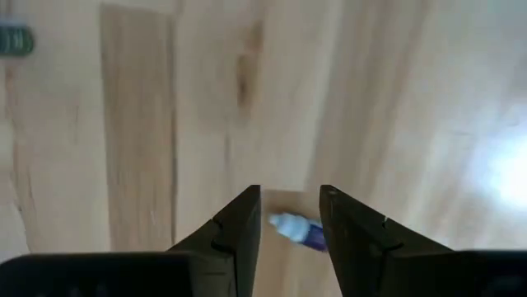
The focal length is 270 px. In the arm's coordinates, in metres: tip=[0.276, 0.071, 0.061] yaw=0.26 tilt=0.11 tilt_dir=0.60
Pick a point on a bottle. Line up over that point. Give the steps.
Bottle: pixel (300, 229)
Where the gripper would land: (272, 142)
Gap right in the image ≈ 0.020 m
Gap up in the image ≈ -0.063 m
Image right, in the arm's axes = (cos(yaw), sin(yaw)) = (cos(0.26), sin(0.26)) = (0.966, 0.257)
Image up, in the arm's axes = (-sin(yaw), cos(yaw)) = (-0.257, 0.966)
Move = gap right × image right + gap up × image up = 0.020 × (0.966, 0.257) + (-0.063) × (-0.257, 0.966) = (0.036, -0.056) m
New position = tip + move = (0.276, 0.071) + (0.036, -0.056) = (0.312, 0.015) m
Distance to move = √(0.036² + (-0.056)²) = 0.067 m
Lined up to begin with (within 0.02 m)? 0.067 ≥ 0.02, so no
